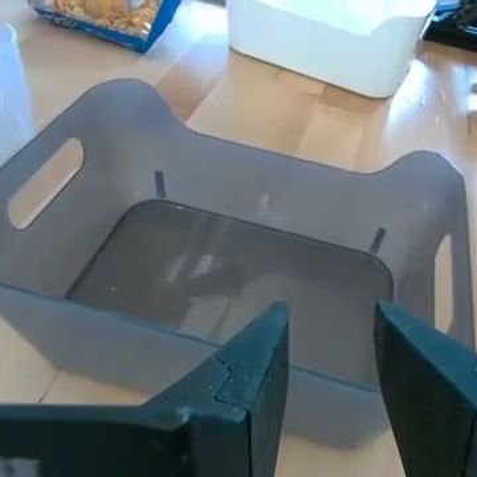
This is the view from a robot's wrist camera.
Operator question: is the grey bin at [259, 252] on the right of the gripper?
no
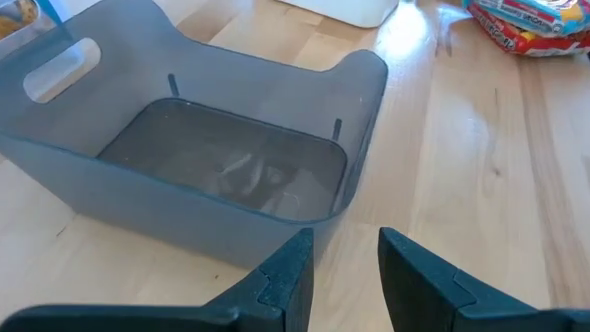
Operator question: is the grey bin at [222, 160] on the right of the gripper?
no
